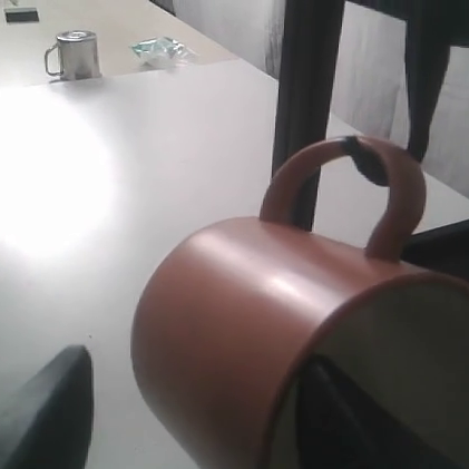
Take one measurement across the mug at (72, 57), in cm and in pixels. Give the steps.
Real size: about 8.9 cm
Edges: (72, 30), (72, 79)
Size in pixels = 79 - 30 = 49 px
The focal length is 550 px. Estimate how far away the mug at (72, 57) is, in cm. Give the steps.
Distance from the camera = focal length * real size / size in pixels = 550 * 8.9 / 49 = 99.9 cm
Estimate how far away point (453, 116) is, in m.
0.772
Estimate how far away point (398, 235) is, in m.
0.135
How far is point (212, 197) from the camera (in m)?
0.656
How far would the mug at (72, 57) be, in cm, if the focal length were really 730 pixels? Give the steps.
Distance from the camera = focal length * real size / size in pixels = 730 * 8.9 / 49 = 132.6 cm
